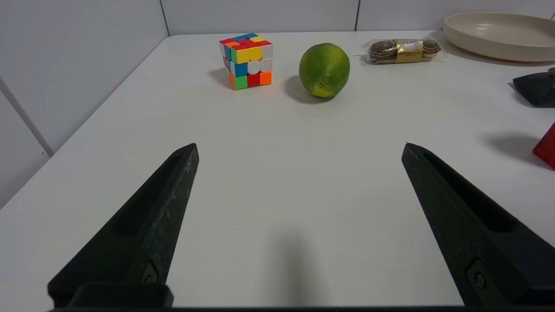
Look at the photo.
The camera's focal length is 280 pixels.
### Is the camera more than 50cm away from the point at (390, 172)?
No.

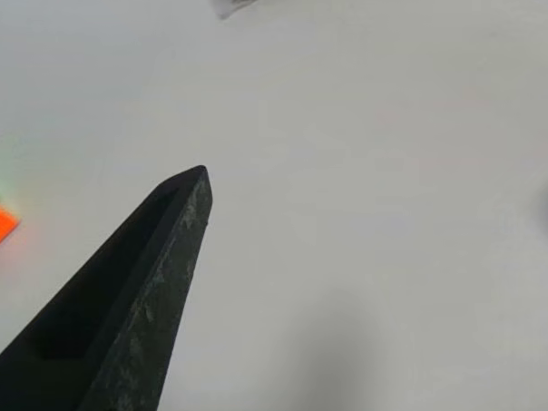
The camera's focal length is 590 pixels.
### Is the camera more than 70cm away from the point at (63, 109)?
No.

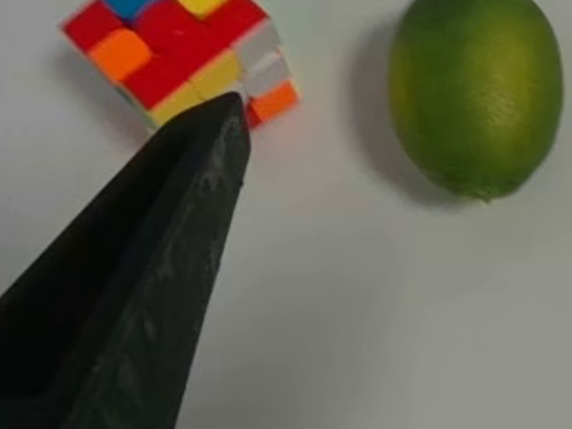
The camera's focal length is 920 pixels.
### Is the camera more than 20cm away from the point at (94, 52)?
Yes.

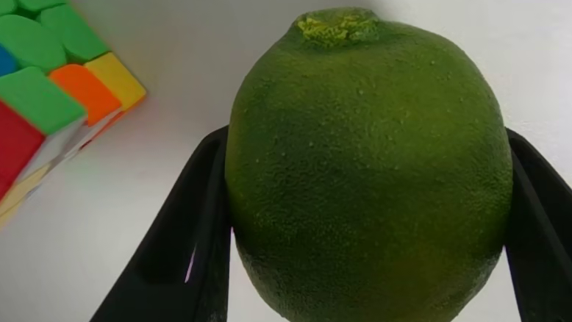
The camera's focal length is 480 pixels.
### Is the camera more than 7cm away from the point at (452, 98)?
Yes.

